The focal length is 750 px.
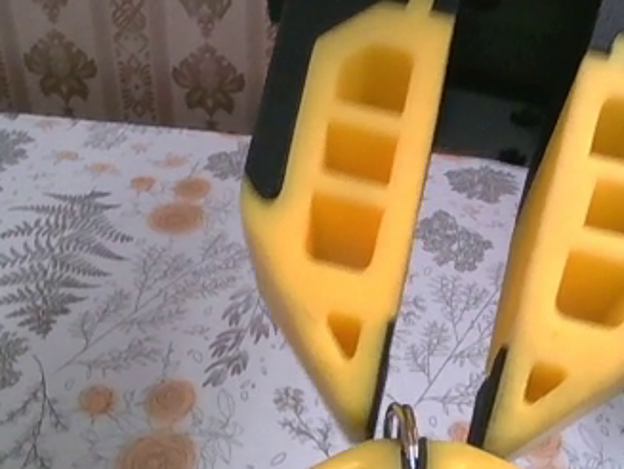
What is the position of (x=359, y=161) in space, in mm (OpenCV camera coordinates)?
(7, -11, 114)

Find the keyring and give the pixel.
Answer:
(403, 431)

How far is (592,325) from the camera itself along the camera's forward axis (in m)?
0.102

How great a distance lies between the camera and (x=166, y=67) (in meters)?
0.711

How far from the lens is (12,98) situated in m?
0.756

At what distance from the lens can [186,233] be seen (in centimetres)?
55.2

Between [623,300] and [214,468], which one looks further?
[214,468]

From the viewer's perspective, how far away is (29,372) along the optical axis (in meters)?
0.441

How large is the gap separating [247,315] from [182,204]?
0.445 ft

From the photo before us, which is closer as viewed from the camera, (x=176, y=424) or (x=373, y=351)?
(x=373, y=351)

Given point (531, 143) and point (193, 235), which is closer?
point (531, 143)

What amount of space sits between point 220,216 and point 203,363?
15.1 cm

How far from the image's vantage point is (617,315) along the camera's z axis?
0.106 metres

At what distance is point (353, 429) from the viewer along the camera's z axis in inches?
4.17

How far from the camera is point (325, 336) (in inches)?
4.15

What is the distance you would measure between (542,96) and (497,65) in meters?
0.012

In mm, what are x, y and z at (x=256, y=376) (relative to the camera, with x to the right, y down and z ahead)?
(-31, 82, 438)

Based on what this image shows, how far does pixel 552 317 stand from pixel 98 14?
26.15 inches
